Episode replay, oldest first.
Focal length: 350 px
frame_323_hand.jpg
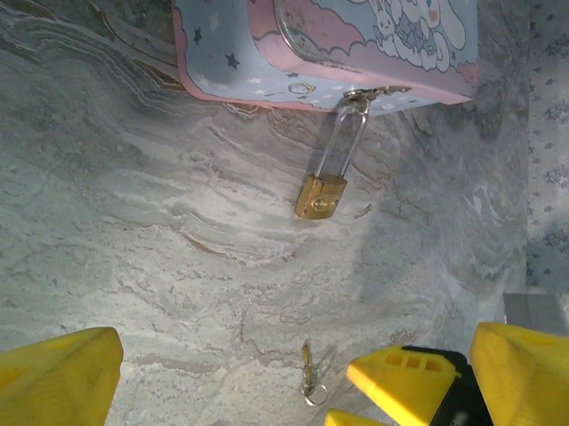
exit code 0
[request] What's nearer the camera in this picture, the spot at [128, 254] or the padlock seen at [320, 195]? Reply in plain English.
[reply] In the depth comparison of the spot at [128, 254] and the padlock seen at [320, 195], the closer one is the spot at [128, 254].
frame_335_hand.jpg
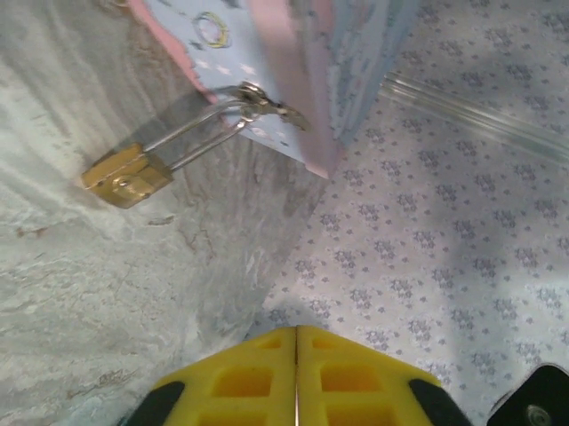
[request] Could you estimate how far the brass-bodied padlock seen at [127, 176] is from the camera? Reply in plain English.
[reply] From where the picture was taken, the brass-bodied padlock seen at [127, 176] is about 13.7 cm away.
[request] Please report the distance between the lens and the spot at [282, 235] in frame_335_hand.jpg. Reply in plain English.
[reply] The estimated depth of the spot at [282, 235] in frame_335_hand.jpg from the camera is 52.8 cm.
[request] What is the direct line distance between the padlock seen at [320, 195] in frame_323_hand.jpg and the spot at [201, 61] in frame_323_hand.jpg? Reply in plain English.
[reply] Measured in 3D, the distance from the padlock seen at [320, 195] in frame_323_hand.jpg to the spot at [201, 61] in frame_323_hand.jpg is 9.7 cm.
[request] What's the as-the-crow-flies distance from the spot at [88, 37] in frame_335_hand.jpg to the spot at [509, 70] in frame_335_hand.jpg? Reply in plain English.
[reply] The real-world distance between the spot at [88, 37] in frame_335_hand.jpg and the spot at [509, 70] in frame_335_hand.jpg is approximately 74.8 cm.
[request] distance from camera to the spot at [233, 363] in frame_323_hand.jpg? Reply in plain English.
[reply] The distance from the camera to the spot at [233, 363] in frame_323_hand.jpg comes out to 18.9 cm.
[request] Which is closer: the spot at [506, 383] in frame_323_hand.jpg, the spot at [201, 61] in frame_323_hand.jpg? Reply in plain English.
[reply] Of the spot at [201, 61] in frame_323_hand.jpg and the spot at [506, 383] in frame_323_hand.jpg, the one nearer the lens is the spot at [506, 383] in frame_323_hand.jpg.
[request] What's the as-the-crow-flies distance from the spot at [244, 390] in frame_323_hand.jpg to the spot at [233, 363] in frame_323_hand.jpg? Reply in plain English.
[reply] distance from the spot at [244, 390] in frame_323_hand.jpg to the spot at [233, 363] in frame_323_hand.jpg is roughly 1.9 cm
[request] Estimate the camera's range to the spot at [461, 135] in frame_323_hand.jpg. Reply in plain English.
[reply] Along the camera's viewing axis, the spot at [461, 135] in frame_323_hand.jpg is 39.1 cm out.
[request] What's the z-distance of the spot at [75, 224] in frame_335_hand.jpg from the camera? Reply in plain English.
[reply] The picture puts the spot at [75, 224] in frame_335_hand.jpg at a depth of 14.8 cm.
